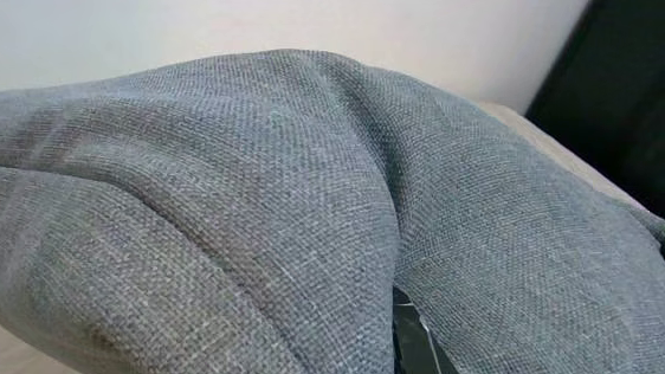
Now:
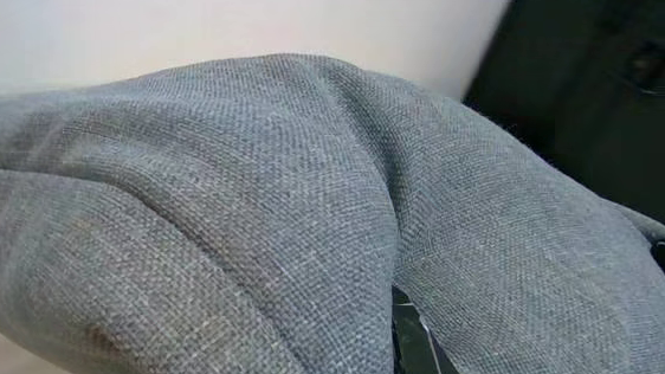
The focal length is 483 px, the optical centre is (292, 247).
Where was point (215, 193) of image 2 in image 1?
moved
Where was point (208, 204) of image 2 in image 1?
moved
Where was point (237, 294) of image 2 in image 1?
moved
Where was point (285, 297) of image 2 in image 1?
moved
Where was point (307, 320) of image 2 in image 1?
moved
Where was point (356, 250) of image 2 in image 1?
moved
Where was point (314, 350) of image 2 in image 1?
moved
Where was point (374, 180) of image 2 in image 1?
moved
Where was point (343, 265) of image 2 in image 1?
moved
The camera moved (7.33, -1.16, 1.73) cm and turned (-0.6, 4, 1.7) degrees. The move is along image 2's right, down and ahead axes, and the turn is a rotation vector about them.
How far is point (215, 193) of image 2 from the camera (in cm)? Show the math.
Same point in image 1: it moved, so can't triangulate
Estimated depth ≈ 7.3 cm
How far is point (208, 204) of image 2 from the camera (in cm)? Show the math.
Same point in image 1: it moved, so can't triangulate
Estimated depth ≈ 7.2 cm
